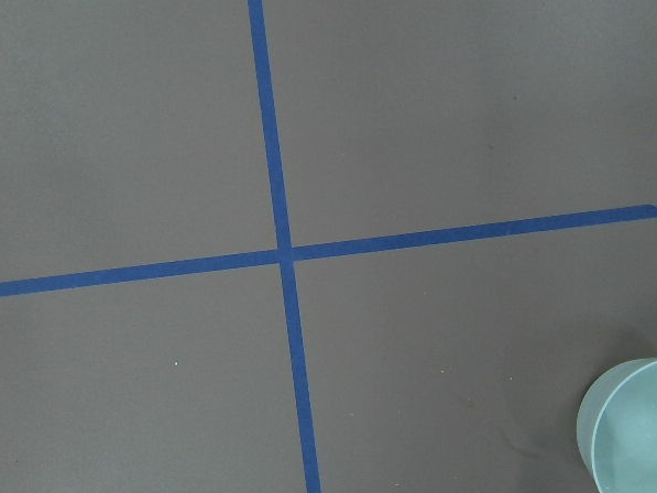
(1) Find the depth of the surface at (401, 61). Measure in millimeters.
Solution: 374 millimetres
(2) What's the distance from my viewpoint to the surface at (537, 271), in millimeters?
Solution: 374 millimetres
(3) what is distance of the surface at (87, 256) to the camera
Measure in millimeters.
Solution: 375 millimetres
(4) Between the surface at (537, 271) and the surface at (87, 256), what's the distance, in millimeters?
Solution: 330 millimetres
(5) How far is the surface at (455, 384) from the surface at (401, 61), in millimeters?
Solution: 241 millimetres
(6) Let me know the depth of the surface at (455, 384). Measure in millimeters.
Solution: 374 millimetres
